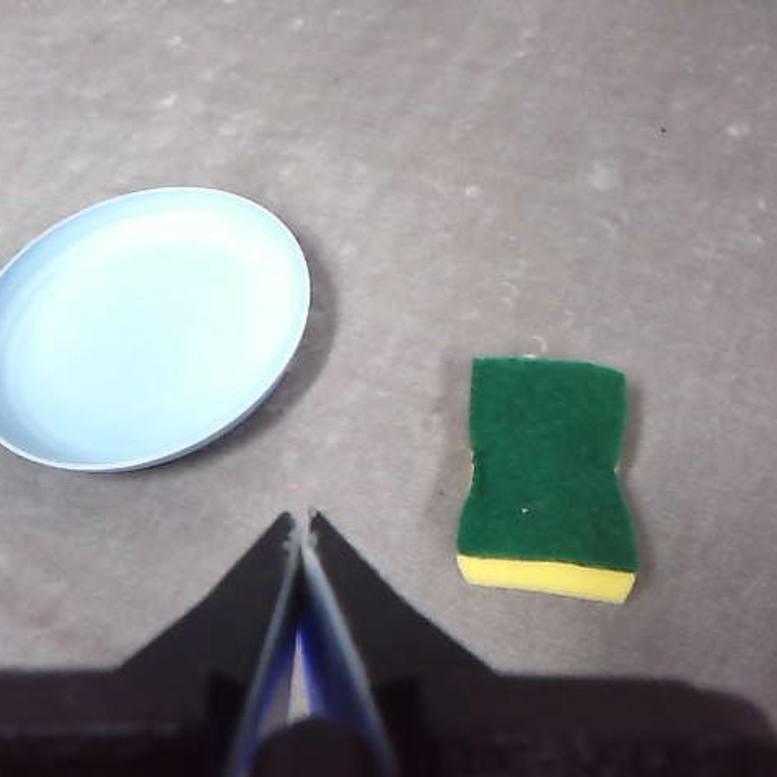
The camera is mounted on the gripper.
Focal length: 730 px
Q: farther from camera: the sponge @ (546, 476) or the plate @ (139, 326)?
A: plate
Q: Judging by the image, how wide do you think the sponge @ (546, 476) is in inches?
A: 2.4
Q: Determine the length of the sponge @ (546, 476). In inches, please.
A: 4.1
